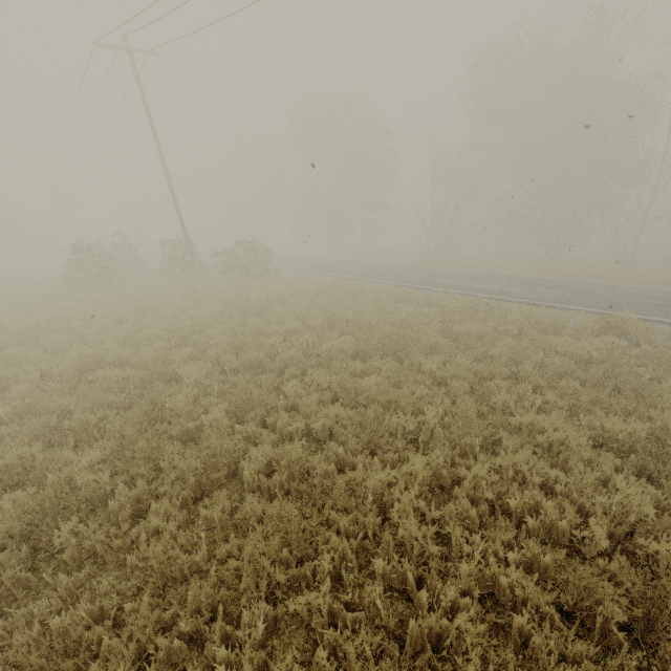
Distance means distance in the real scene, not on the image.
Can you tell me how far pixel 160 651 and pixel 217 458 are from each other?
7.76 ft

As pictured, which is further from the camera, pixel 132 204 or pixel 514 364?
pixel 132 204

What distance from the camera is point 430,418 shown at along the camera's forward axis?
19.2 feet

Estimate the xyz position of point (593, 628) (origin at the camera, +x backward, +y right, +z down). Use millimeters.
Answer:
(-3166, 2439, 2765)

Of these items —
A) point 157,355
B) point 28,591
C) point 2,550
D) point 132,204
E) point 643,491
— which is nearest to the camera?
point 28,591

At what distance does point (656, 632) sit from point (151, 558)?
4.87 metres

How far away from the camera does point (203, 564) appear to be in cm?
383

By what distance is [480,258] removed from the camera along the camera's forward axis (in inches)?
1164

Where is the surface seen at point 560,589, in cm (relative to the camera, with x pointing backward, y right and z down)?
(-324, 217, 246)

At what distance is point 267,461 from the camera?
5.22m

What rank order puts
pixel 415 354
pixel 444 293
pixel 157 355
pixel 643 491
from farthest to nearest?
pixel 444 293, pixel 157 355, pixel 415 354, pixel 643 491

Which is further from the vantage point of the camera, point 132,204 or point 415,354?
point 132,204

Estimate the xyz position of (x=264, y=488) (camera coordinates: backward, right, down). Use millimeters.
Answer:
(-4723, -996, 2147)

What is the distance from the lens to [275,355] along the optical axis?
31.7 ft

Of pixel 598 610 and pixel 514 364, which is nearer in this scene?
pixel 598 610

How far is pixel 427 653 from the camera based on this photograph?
2.98 meters

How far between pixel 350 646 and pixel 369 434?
3055 mm

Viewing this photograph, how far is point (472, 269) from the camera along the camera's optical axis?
953 inches

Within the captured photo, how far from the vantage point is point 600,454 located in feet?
17.2

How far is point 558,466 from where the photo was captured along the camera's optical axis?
15.2 ft
